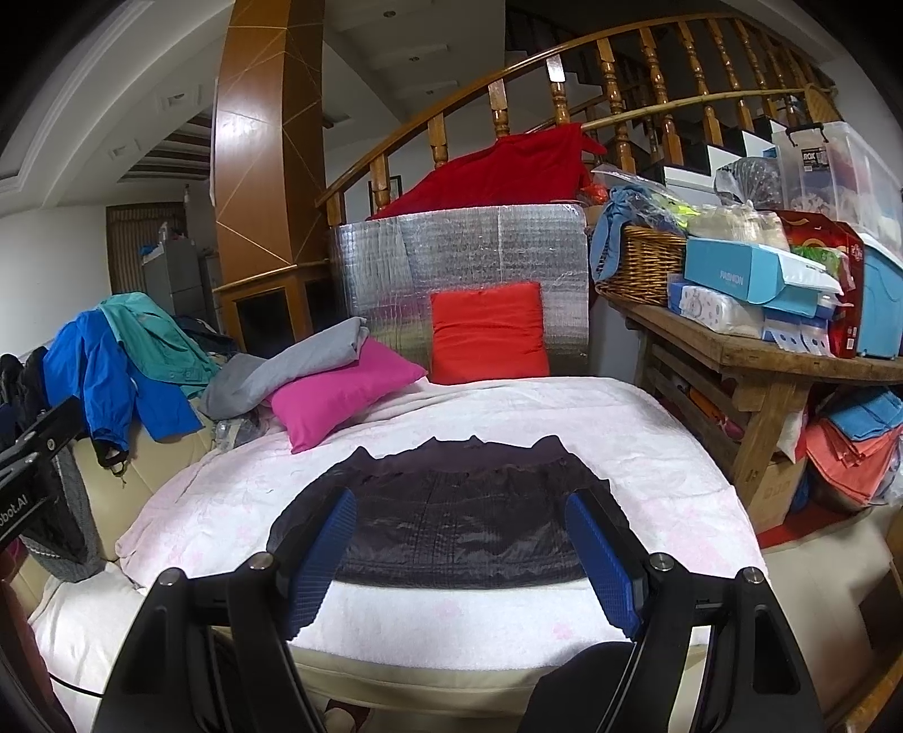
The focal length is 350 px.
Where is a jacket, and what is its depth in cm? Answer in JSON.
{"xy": [164, 354], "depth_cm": 73.7}
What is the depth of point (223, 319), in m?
1.18
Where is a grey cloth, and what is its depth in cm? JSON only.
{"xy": [246, 380], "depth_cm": 90.3}
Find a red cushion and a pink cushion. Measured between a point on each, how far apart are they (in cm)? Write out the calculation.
Red cushion: at (487, 334), depth ≈ 117.0 cm
Pink cushion: at (315, 403), depth ≈ 78.8 cm
Offset across the image ≈ 50.0 cm
Depth offset = 117.0 − 78.8 = 38.2 cm
Distance = √(offset across the image² + depth offset²) = √(50.0² + 38.2²) = 62.9 cm
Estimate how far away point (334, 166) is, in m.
3.52
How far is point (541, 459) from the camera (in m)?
0.60
